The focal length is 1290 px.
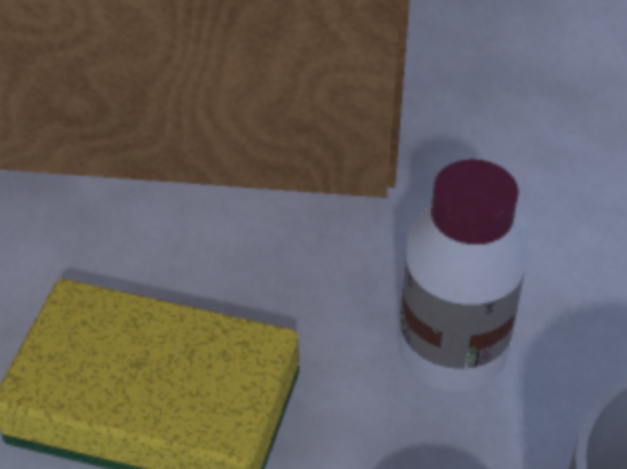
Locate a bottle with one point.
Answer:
(464, 277)

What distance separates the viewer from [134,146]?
1.869 feet

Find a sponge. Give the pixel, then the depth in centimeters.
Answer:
(150, 389), 47.2 centimeters

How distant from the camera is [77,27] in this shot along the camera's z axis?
0.524 metres

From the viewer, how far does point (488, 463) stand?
1.581 ft

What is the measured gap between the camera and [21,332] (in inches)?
20.64

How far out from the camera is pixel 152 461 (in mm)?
466
